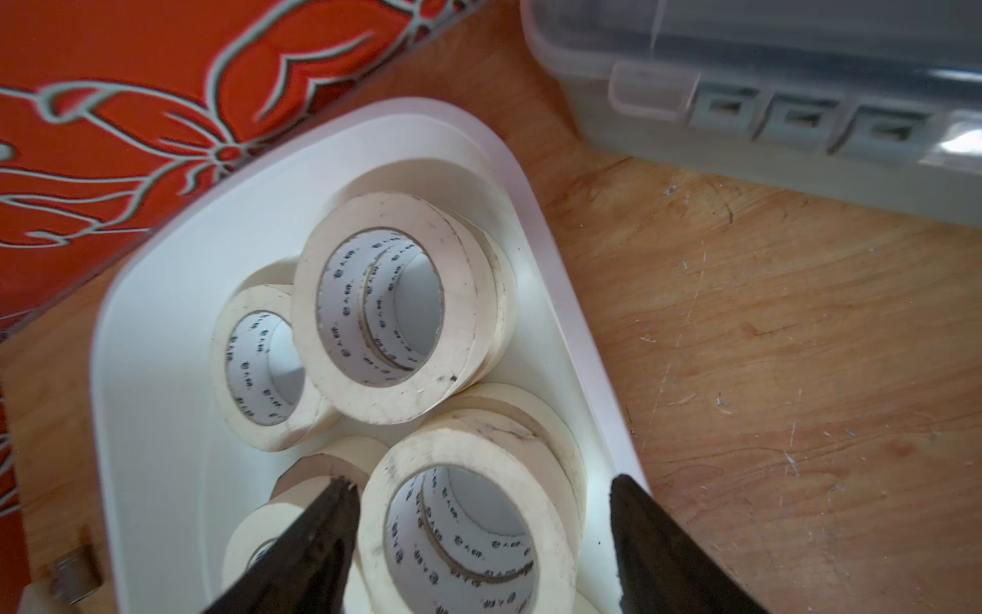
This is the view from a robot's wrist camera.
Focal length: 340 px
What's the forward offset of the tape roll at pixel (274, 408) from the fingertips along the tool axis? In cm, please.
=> 15 cm
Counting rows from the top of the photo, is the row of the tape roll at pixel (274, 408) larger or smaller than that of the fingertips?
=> smaller
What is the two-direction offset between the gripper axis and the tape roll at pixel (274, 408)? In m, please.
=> left by 0.17 m, then down by 0.11 m
